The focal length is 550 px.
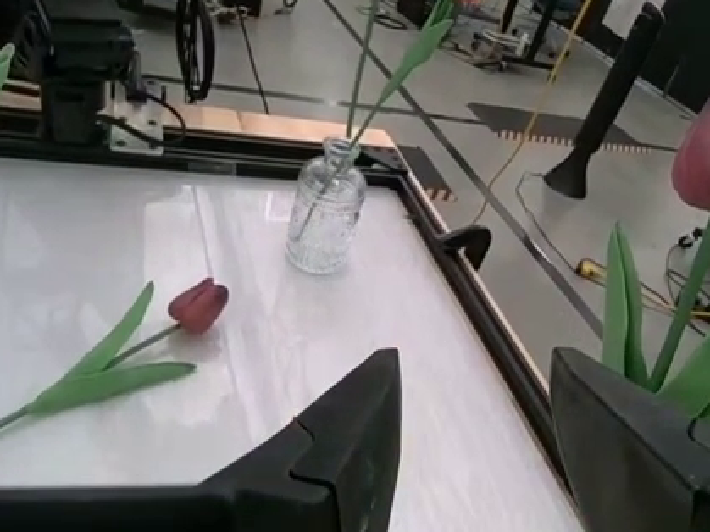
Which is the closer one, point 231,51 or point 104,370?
point 104,370

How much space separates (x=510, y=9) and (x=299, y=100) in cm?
283.0

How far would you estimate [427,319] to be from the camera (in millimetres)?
543

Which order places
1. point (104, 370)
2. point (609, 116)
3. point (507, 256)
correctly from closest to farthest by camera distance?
point (104, 370), point (507, 256), point (609, 116)

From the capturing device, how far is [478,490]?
39.8 cm

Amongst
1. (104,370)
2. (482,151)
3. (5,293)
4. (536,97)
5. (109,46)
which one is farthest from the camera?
(536,97)

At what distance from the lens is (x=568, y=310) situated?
211.3 cm

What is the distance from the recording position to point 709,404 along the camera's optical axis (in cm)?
16.8

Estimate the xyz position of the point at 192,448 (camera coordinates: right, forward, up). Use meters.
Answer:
(-0.107, 0.378, -0.122)

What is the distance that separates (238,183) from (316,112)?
253.6 centimetres

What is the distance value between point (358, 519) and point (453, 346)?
464 mm

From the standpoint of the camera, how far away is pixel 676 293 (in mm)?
2418

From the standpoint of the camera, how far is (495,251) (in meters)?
2.344

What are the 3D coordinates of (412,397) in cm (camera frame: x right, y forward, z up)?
(4.9, 45.7, -11.1)

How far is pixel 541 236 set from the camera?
100.46 inches

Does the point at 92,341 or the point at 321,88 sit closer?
the point at 92,341

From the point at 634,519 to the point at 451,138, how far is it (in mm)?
3343

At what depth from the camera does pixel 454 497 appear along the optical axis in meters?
0.389

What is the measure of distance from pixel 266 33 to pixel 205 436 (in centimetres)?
398.1

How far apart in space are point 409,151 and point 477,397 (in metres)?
2.598

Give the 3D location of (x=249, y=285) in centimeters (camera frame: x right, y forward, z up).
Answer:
(-9.5, 52.1, -1.8)

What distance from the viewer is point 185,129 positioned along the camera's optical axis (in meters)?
0.685

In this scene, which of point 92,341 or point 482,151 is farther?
point 482,151
